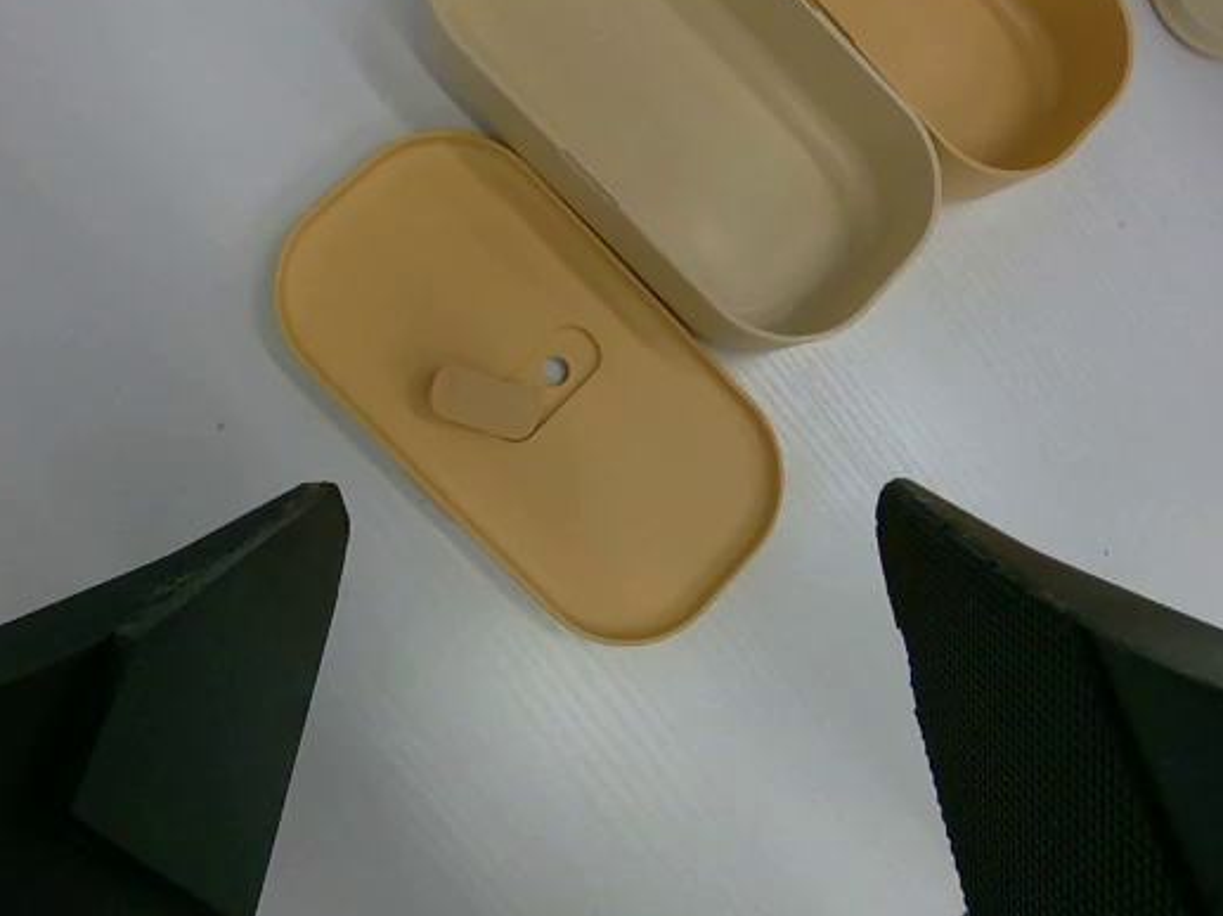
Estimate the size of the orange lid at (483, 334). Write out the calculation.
Real size ≈ 18.7 cm
Edges: (341, 187), (725, 586)
Size in pixels = √((725 − 341)² + (586 − 187)²) = 554 px
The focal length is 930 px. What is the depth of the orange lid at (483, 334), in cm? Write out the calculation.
Depth = focal length × real size / size in pixels = 930 × 18.7 / 554 = 31.4 cm
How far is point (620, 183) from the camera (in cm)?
33.0
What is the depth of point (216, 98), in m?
0.305
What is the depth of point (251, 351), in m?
0.300
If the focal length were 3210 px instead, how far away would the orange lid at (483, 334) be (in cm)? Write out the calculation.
Depth = focal length × real size / size in pixels = 3210 × 18.7 / 554 = 108.4 cm
